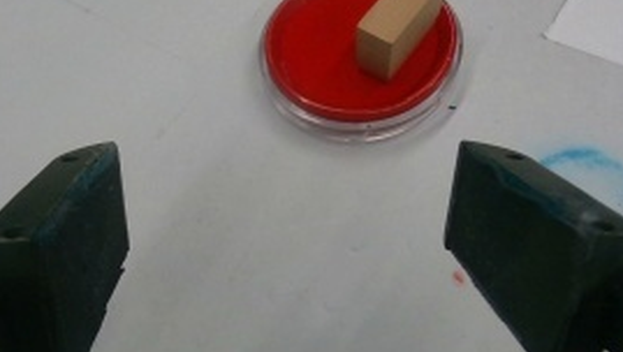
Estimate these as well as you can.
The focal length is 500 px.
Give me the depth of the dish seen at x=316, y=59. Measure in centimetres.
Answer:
About 20.7 cm from the camera.
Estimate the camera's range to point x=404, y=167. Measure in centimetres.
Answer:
19.8 cm, roughly.
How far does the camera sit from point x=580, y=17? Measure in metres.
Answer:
0.221 m.
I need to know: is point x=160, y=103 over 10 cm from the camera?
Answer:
yep
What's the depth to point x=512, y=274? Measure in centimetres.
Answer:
Roughly 9.4 cm from the viewpoint.
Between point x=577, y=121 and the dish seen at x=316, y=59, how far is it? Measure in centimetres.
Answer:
About 10.2 cm, straight-line.
